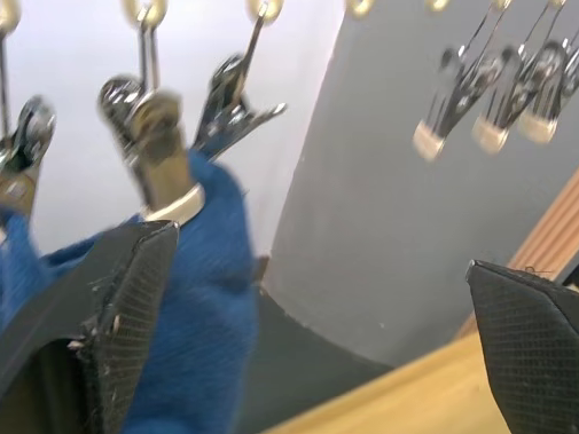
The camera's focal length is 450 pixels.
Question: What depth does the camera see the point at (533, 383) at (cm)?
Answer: Depth: 7.7 centimetres.

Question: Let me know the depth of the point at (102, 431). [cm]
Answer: 6.8 centimetres.

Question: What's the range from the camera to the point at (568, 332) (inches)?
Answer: Somewhere near 2.8 inches.

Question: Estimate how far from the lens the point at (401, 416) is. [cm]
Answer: Its depth is about 31.7 centimetres.

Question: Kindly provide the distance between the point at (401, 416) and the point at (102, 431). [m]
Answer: My estimate is 0.294 metres.

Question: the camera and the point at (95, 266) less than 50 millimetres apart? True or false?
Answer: false

